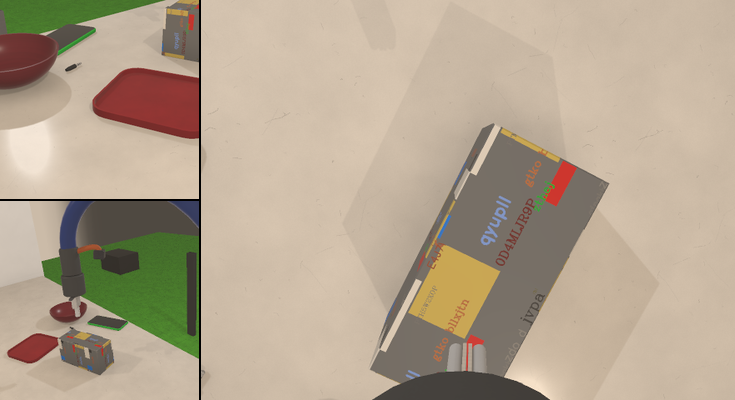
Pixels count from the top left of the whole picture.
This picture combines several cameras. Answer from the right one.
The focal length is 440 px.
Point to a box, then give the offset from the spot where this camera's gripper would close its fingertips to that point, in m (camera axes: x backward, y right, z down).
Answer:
[487,258], offset (-0.066, 0.011, -0.030)

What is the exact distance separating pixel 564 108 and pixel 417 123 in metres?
0.105

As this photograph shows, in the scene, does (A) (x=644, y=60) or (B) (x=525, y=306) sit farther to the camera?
(A) (x=644, y=60)

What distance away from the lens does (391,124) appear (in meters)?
0.307

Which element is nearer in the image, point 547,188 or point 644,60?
point 547,188

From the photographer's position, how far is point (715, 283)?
0.333 m

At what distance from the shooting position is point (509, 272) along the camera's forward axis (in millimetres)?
239

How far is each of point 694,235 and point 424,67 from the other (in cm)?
23.3

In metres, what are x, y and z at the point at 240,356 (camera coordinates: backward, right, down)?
(-0.323, -0.168, 0.116)

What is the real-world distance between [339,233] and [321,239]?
0.046ft

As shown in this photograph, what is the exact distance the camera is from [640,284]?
0.330 m

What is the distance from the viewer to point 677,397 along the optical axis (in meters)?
0.343

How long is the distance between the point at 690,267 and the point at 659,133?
10.4 centimetres

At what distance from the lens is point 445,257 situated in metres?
0.237

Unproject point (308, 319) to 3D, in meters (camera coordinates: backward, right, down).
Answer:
(-0.322, -0.117, 0.088)

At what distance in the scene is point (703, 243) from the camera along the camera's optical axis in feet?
1.076

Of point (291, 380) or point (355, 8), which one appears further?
point (291, 380)

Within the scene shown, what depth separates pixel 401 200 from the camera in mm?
314
